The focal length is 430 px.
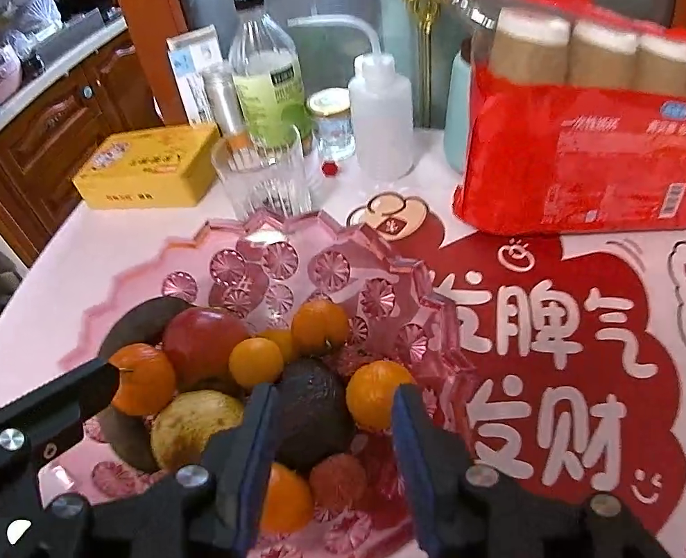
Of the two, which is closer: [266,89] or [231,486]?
[231,486]

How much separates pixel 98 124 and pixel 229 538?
1.589 m

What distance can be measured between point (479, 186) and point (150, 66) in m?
0.466

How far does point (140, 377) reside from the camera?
8.81 inches

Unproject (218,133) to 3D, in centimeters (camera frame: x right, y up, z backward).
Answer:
(-14.8, 17.4, -46.9)

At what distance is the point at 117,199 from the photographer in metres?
0.456

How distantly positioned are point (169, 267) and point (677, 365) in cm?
42.4

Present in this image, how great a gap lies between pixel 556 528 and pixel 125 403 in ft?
0.769

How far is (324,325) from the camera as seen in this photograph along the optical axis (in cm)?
27.6

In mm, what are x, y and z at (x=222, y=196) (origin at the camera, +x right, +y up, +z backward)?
(-134, 92, -453)

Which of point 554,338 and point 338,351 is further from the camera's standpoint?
point 554,338

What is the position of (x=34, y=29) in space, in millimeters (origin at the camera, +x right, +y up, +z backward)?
(-1042, 856, -965)

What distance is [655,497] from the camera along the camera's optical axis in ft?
0.682

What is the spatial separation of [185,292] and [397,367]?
181mm

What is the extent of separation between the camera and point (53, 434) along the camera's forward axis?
8.5 centimetres

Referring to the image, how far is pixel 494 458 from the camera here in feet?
0.824

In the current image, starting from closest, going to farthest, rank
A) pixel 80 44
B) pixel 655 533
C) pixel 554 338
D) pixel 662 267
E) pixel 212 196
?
1. pixel 655 533
2. pixel 554 338
3. pixel 662 267
4. pixel 212 196
5. pixel 80 44

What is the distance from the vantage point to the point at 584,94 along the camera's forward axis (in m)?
0.253

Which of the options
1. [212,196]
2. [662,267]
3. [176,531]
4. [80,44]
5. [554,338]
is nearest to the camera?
[176,531]

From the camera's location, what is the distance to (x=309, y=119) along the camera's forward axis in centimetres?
43.9

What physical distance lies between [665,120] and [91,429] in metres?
0.497

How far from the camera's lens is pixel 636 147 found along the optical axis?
0.279 meters

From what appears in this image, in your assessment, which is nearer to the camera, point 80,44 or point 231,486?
point 231,486
